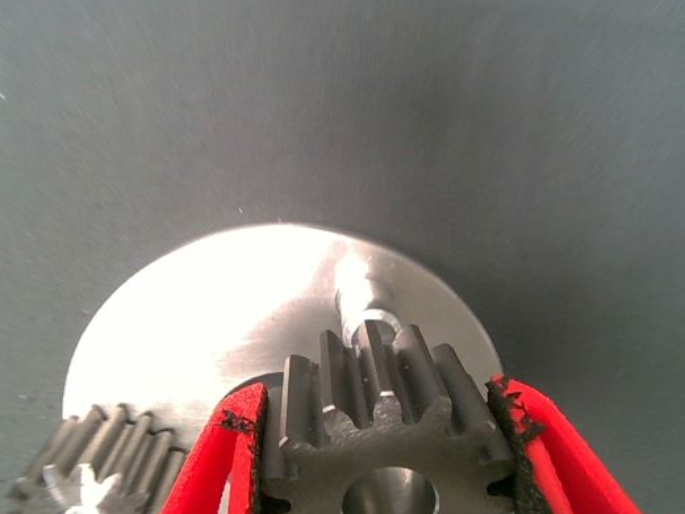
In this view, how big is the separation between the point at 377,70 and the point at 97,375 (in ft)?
0.39

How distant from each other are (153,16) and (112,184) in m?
0.04

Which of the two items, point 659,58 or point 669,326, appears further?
point 669,326

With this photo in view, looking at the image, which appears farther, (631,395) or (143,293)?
(631,395)

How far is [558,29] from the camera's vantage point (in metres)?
0.13

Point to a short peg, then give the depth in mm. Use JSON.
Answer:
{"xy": [363, 300], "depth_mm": 135}

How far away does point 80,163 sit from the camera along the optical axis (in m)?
0.14

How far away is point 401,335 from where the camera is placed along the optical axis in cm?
9.5

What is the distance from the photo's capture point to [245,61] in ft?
0.43

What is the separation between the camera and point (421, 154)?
0.462ft

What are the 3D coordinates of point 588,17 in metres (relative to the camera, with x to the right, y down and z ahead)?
(0.064, -0.063, 0.132)

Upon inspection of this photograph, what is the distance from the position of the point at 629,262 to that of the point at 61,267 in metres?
0.17

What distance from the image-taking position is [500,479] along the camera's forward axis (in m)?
0.08

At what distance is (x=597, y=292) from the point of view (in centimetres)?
15.6

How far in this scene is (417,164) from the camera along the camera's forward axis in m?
0.14

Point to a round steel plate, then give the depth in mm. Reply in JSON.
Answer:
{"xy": [197, 333], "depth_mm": 147}

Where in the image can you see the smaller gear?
[377, 479]

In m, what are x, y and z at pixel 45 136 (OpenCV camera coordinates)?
(-0.080, -0.032, 0.133)

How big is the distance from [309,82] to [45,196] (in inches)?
3.12
